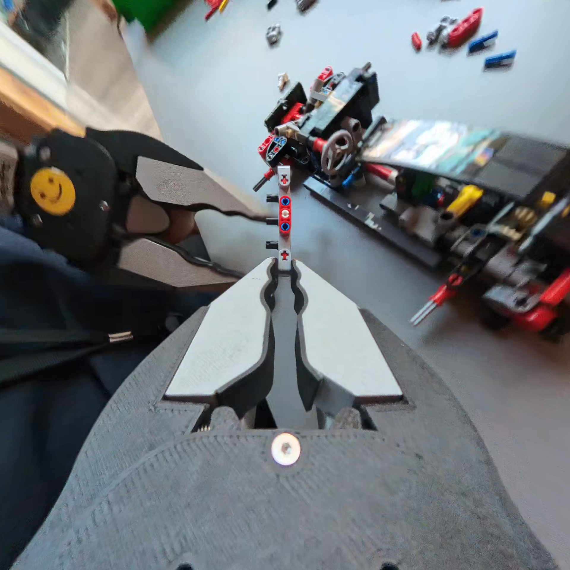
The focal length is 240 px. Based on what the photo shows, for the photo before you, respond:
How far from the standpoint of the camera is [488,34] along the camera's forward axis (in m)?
0.169

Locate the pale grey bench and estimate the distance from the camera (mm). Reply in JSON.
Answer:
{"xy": [215, 92], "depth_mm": 312}

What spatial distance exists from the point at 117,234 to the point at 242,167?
14.4 cm

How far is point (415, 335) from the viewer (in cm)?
13.9

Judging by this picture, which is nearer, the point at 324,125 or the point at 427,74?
the point at 324,125

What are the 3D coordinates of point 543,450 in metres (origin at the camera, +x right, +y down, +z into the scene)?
(0.113, 0.072, 0.105)

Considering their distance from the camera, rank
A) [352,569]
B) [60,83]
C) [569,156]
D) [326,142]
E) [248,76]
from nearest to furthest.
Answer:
[352,569] → [569,156] → [326,142] → [248,76] → [60,83]

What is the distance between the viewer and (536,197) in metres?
0.086

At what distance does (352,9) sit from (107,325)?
382mm

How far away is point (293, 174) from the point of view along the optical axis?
8.47 inches

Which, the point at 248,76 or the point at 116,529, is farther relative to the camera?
the point at 248,76

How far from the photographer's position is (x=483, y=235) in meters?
0.115

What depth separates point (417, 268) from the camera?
148 mm

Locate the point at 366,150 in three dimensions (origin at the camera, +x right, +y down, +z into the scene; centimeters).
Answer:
(4.6, -7.5, 13.3)

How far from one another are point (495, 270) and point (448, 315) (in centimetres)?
3.5

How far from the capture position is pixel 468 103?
0.162 metres

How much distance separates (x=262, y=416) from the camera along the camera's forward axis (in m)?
0.173

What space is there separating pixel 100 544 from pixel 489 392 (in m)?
0.153

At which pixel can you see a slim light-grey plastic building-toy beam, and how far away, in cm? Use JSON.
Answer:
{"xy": [285, 242], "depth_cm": 14.6}
